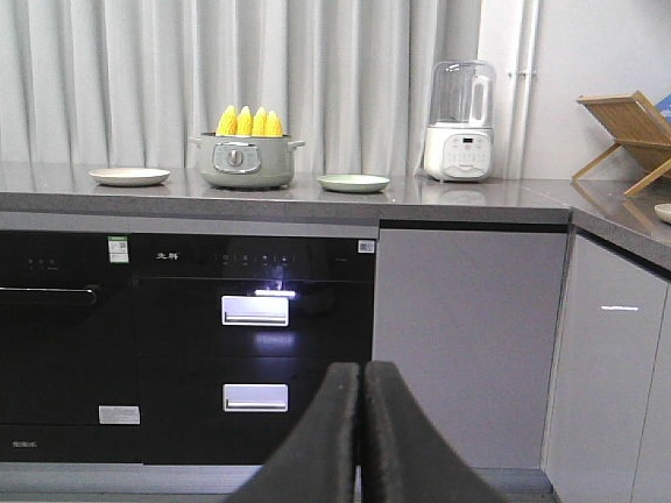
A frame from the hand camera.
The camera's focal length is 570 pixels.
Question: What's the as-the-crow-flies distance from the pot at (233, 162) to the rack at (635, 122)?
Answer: 1.11 m

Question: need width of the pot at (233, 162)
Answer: 0.13 m

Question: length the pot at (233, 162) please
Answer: 0.24 m

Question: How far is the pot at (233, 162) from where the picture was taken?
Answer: 1.42 m

